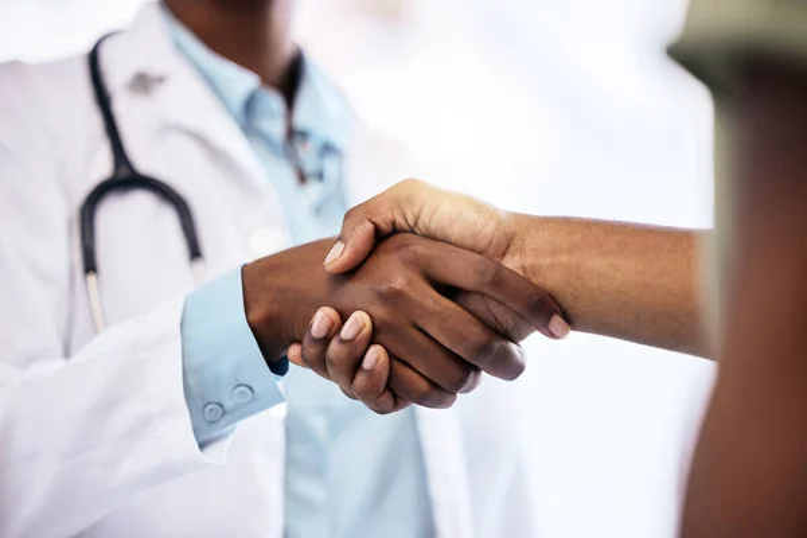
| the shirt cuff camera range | 80.6cm |
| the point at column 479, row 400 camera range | 94.7cm |
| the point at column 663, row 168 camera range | 114.4cm |
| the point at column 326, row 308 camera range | 80.6cm |
